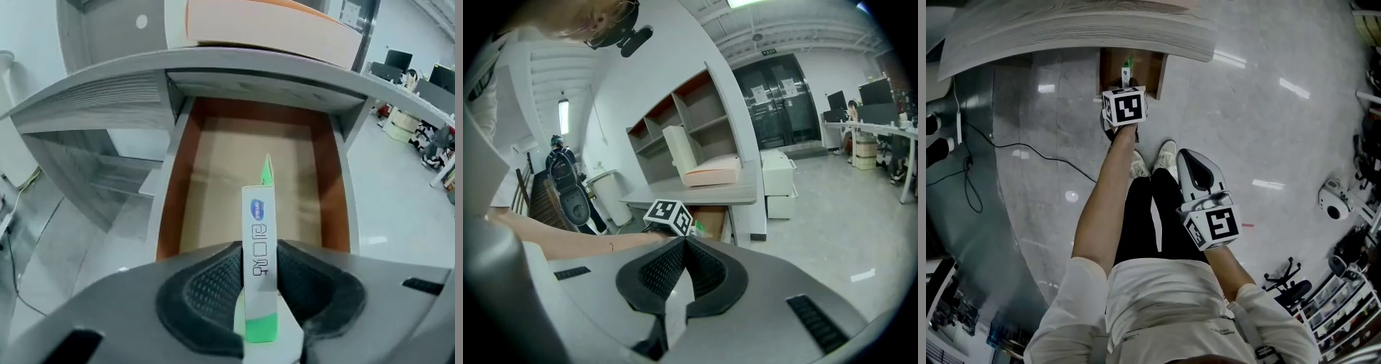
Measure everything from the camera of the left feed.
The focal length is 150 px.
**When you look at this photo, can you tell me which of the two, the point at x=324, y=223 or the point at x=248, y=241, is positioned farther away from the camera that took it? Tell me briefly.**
Farther: the point at x=324, y=223

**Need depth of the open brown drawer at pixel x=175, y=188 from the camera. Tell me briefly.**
Roughly 15.7 cm.

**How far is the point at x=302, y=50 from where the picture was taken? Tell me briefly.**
Around 14.2 cm.

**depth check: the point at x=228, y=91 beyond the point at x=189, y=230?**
No.

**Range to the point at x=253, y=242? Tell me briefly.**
That's 10.4 cm.

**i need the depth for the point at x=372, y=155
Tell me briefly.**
Approximately 93.7 cm.

